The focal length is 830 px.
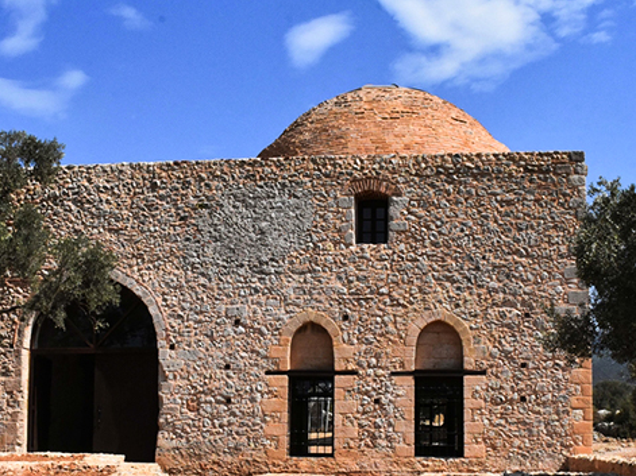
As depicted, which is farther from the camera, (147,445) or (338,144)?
(147,445)

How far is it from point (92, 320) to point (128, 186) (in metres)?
2.78

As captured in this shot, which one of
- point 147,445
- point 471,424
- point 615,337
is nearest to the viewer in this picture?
point 615,337

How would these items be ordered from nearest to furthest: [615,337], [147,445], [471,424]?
[615,337] < [471,424] < [147,445]

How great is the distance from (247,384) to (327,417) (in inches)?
64.7

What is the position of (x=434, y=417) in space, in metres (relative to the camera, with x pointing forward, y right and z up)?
(15.21, 2.16, -3.34)

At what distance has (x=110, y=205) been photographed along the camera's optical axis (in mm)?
16766

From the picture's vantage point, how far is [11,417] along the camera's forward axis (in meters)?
16.2

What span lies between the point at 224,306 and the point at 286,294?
1236 mm

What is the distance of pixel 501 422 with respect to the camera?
48.9 feet

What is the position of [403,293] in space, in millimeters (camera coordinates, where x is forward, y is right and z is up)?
(15526, 1600, -1042)

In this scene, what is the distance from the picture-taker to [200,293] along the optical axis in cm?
1611

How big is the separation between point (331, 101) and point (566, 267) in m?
6.88

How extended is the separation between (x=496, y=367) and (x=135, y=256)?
23.9ft

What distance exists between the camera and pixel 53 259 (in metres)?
16.2

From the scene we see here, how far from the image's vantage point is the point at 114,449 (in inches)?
843

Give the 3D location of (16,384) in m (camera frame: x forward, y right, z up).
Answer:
(16.35, -5.89, -2.89)

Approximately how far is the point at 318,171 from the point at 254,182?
127 cm

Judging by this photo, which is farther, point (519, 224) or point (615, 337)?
point (519, 224)

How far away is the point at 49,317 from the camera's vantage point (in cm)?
1662

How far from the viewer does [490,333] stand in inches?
599

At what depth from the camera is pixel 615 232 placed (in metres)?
10.1

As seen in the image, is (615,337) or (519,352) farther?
(519,352)
